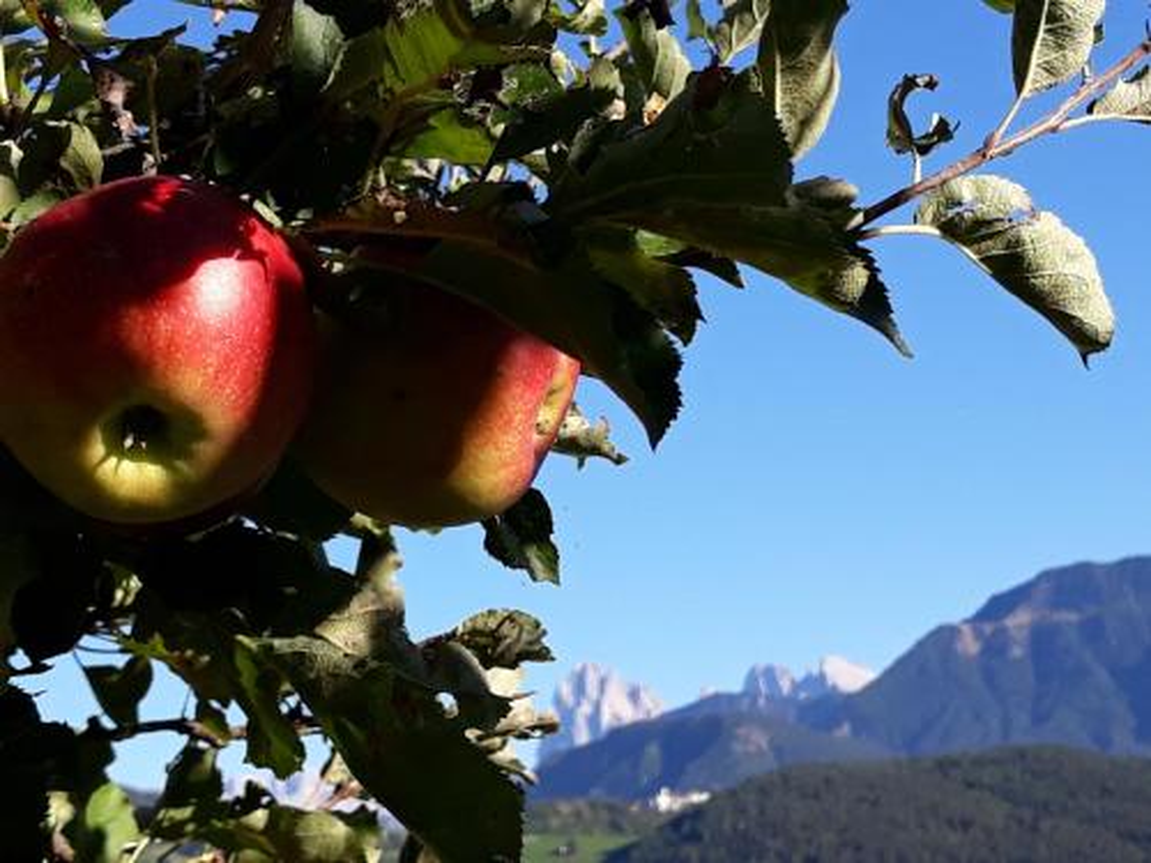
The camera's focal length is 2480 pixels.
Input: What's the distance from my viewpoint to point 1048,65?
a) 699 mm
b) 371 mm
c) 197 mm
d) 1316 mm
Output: a) 699 mm
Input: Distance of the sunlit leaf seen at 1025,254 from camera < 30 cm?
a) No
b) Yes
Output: a) No
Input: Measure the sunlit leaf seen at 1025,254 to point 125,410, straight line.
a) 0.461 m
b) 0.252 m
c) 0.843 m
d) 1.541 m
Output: b) 0.252 m
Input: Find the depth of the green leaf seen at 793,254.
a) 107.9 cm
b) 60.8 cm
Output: b) 60.8 cm
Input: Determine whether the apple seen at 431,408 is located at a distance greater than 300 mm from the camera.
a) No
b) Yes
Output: b) Yes
